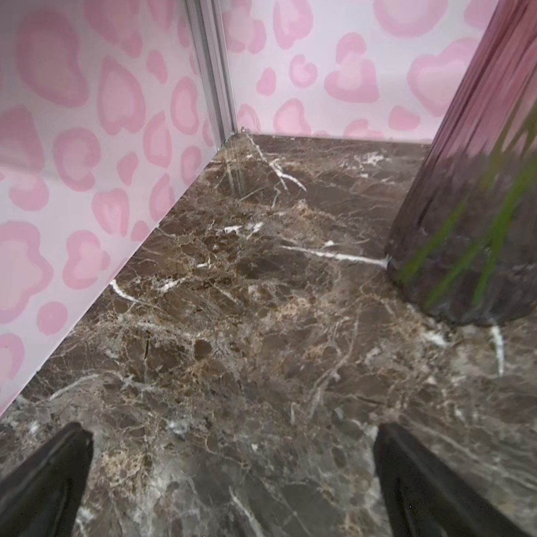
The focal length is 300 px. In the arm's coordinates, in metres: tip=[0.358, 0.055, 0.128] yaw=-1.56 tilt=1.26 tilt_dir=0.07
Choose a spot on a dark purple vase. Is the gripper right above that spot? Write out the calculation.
Dark purple vase: pixel (500, 186)
Going straight down, the gripper lands at: (266, 505)
Error right in the image ≈ 0.139 m
Error up in the image ≈ 0.104 m
Image right, in the arm's axes = (cos(yaw), sin(yaw)) = (cos(-1.56), sin(-1.56)) = (0.011, -1.000)
Image up, in the arm's axes = (-sin(yaw), cos(yaw)) = (1.000, 0.011)
Move = error right × image right + error up × image up = 0.139 × (0.011, -1.000) + 0.104 × (1.000, 0.011) = (0.106, -0.138) m
New position = tip + move = (0.358, 0.055) + (0.106, -0.138) = (0.464, -0.083) m
Length of the move = √(0.106² + (-0.138)²) = 0.174 m
Lined up (within 0.02 m)? 0.174 ≥ 0.02, so no
